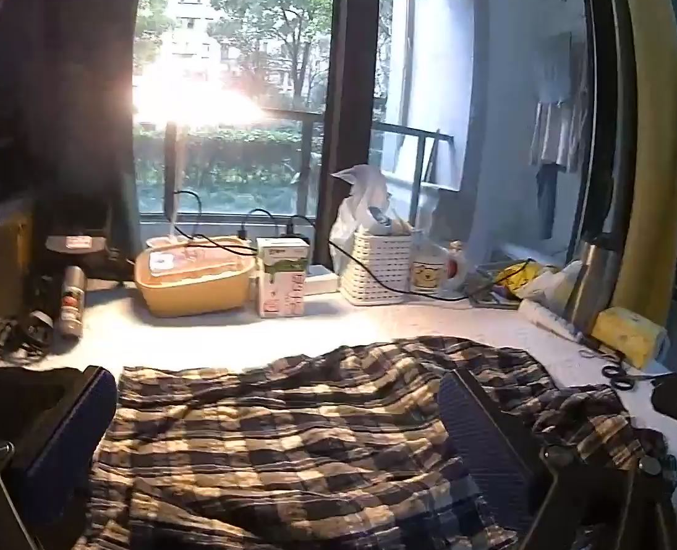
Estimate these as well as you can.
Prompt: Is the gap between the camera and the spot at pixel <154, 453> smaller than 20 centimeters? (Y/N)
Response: N

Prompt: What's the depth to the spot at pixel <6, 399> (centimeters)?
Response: From where the picture was taken, the spot at pixel <6, 399> is about 23.2 centimeters away.

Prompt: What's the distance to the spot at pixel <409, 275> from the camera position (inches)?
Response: Relative to the camera, the spot at pixel <409, 275> sits at a depth of 25.7 inches.

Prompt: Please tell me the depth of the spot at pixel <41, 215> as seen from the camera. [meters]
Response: The camera is separated from the spot at pixel <41, 215> by 0.411 meters.

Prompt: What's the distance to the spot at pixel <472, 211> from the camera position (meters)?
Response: In camera coordinates, the spot at pixel <472, 211> has a depth of 2.364 meters.

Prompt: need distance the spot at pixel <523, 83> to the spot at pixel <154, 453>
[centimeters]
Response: In the real scene, the spot at pixel <523, 83> and the spot at pixel <154, 453> are separated by 232.4 centimeters, point to point.

